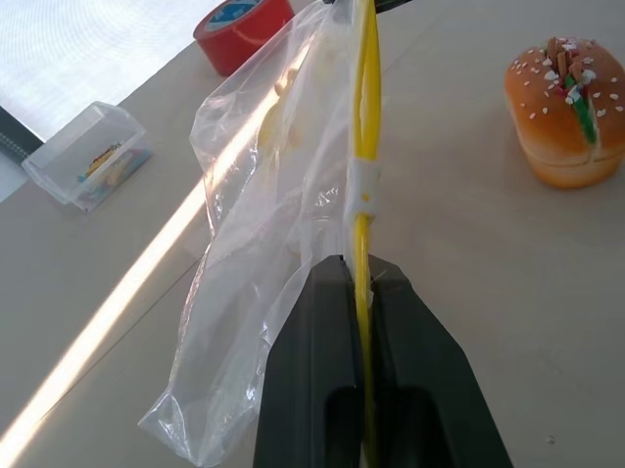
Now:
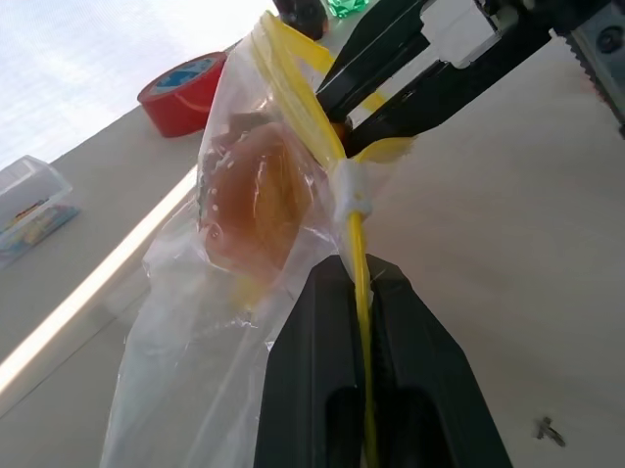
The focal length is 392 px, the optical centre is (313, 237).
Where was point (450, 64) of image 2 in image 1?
out of view
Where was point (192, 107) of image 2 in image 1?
[250, 41]
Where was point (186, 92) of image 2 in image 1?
[243, 26]
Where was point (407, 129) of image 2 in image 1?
moved
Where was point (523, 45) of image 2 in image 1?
out of view
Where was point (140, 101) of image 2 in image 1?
[196, 38]
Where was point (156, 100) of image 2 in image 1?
[212, 37]
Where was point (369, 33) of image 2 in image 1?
moved
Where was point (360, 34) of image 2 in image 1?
moved
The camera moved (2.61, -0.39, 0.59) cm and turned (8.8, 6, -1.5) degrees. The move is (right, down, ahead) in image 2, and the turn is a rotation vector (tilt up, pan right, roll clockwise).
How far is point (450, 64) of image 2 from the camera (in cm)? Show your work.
Match in image 1: out of view, so can't triangulate
Depth by eye ≈ 10.4 cm
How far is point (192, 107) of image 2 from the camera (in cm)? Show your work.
Match in image 1: (250, 41)
Lens distortion: small
With the camera's turn undone = (250, 41) rotated by (-8.8, -6, 1.5) degrees = (216, 106)
Shift in x = 216 − 192 = 24 px
Pixels from centre = 216 − 313 = -97 px
Depth = (focal length × move right − pixels from centre × move ahead) ÷ shift = (392 × 2.61 − (-97) × 0.59) ÷ 24 = (1023.12 − (-57.23)) ÷ 24 = 1080.35 ÷ 24 = 45.0 cm
